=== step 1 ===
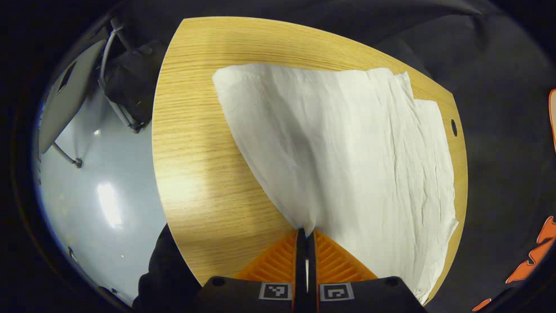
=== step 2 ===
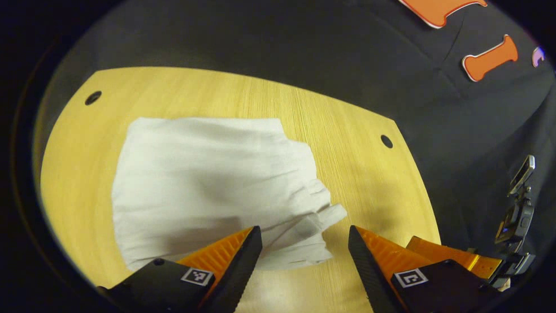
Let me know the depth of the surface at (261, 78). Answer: 0.439 meters
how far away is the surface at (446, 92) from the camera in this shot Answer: 0.364 meters
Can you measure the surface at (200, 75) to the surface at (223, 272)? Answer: 0.458 meters
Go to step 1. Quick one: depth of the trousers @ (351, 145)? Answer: 0.161 meters
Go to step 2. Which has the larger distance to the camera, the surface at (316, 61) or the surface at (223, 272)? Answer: the surface at (316, 61)
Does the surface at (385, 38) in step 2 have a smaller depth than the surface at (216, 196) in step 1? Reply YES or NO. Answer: NO
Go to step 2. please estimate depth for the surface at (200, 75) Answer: 0.382 meters
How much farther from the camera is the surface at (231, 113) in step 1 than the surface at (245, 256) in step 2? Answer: 0.023 meters
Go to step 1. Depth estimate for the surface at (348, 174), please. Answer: 0.157 meters
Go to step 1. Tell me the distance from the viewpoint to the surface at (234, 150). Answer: 0.135 meters
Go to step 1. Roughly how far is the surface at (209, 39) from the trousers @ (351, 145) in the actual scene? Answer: 0.185 meters
